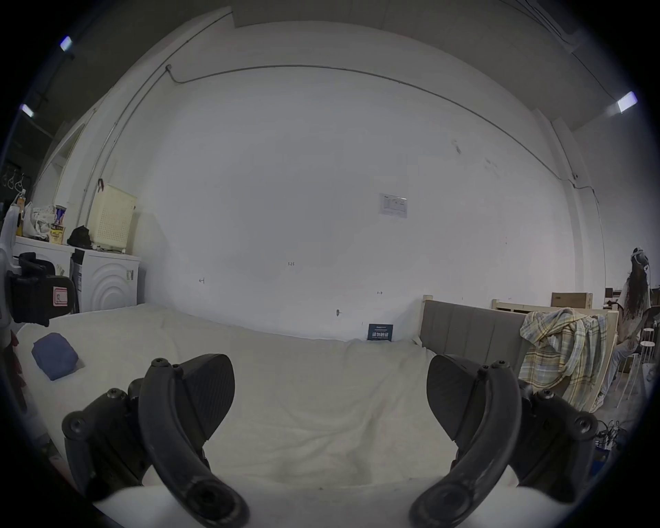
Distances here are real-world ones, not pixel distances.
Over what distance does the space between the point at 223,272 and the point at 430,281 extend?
1.488 metres

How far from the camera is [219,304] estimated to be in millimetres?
1211

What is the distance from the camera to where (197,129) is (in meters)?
1.303

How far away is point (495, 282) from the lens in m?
1.382

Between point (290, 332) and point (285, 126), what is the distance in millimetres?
1615

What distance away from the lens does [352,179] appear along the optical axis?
134.9 cm

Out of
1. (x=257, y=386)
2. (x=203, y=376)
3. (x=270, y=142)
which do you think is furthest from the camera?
(x=270, y=142)

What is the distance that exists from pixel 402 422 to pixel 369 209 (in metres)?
1.257

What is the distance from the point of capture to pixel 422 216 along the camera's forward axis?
136.9 centimetres

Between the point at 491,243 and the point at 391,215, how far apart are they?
42.18 inches

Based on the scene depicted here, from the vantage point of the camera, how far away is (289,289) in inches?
49.44

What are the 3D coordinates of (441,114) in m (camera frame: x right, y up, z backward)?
(1.222, 1.635, -1.491)

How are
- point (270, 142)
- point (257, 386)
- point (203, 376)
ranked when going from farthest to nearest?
point (270, 142), point (257, 386), point (203, 376)

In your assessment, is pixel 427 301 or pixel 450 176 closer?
pixel 427 301

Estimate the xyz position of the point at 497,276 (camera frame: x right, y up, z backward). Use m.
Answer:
(1.571, -0.114, -1.388)

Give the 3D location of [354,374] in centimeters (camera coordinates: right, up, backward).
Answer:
(10.0, -44.5, -70.9)

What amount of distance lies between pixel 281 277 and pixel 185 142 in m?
1.647

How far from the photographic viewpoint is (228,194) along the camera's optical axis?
1.278m

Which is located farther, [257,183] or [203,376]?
[257,183]

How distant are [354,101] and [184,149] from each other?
65.65 inches

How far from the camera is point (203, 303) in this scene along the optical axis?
120.3 cm

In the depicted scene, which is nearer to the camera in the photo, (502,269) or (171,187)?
(171,187)

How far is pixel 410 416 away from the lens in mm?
416
